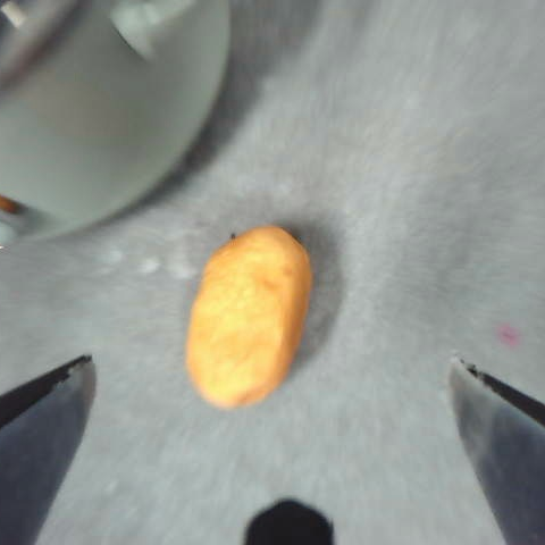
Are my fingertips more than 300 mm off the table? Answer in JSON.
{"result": false}
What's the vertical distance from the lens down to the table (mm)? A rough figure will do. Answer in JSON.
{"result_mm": 281}
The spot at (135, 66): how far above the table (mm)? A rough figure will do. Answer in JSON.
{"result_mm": 93}
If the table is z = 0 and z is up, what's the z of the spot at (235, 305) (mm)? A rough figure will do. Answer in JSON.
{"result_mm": 51}
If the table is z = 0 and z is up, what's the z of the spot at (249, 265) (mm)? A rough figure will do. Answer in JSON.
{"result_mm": 48}
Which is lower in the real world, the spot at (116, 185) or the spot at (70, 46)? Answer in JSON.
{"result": "spot at (116, 185)"}
